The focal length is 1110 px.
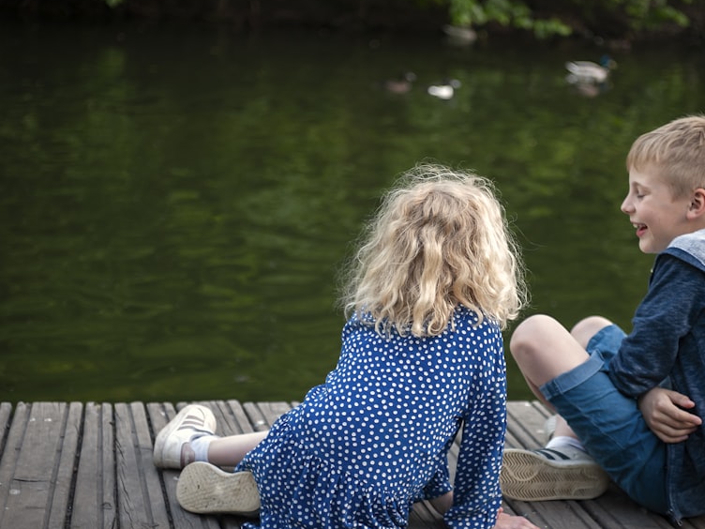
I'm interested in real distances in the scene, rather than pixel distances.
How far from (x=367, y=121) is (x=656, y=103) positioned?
4.12 meters

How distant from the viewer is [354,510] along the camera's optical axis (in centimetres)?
269

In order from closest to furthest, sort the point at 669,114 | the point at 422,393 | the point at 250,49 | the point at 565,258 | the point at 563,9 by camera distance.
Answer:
the point at 422,393 → the point at 565,258 → the point at 669,114 → the point at 250,49 → the point at 563,9

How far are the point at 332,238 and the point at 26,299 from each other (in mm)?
2152

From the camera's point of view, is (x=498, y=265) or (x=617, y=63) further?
(x=617, y=63)

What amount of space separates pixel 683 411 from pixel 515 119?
939 centimetres

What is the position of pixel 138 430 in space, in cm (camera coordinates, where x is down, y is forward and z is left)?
(53, 355, 68)

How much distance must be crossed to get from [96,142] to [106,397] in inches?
198

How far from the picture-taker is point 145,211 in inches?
304

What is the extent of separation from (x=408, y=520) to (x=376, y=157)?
7073mm

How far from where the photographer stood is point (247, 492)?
113 inches

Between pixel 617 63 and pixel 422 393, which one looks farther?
pixel 617 63

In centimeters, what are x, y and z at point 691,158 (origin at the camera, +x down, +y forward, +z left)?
(-28, 296, -91)

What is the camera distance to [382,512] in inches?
107

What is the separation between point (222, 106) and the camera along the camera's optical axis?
1157cm

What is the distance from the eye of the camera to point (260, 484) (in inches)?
111

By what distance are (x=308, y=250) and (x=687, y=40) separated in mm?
16177

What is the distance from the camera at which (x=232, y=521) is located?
294 centimetres

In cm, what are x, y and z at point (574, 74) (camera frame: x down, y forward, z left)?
(-254, 1480, -297)

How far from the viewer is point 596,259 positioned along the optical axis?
726 cm

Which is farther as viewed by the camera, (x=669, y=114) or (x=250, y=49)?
(x=250, y=49)

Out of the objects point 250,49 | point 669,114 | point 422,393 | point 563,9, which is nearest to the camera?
point 422,393

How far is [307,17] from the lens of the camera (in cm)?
1960
